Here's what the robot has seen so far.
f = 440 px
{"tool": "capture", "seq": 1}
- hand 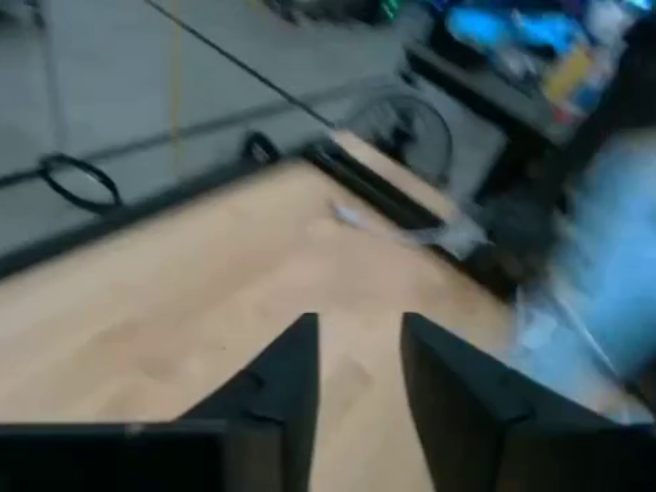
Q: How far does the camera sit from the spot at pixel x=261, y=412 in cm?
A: about 6 cm
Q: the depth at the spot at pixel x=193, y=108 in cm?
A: about 243 cm
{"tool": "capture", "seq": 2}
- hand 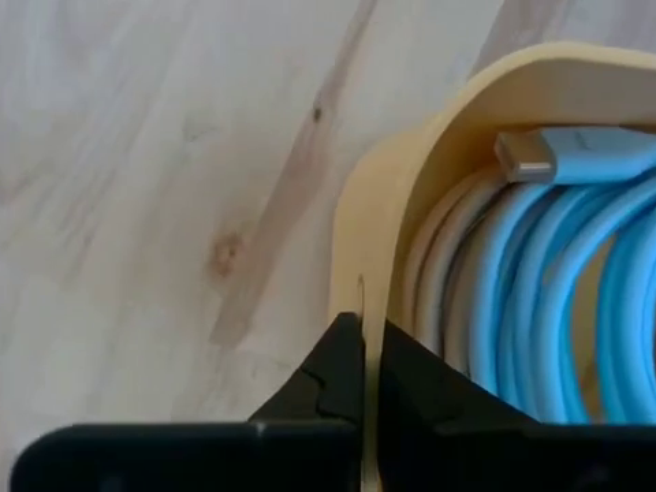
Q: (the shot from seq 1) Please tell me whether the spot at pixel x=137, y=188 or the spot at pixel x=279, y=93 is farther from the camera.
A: the spot at pixel x=279, y=93
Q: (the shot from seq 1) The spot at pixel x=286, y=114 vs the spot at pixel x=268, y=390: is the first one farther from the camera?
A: yes
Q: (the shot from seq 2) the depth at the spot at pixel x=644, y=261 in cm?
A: about 12 cm
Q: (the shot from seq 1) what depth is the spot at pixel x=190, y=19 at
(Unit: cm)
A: about 332 cm
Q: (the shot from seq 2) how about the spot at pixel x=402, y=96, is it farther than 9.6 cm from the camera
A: yes
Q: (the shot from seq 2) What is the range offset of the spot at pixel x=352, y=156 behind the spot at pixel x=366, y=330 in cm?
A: about 6 cm
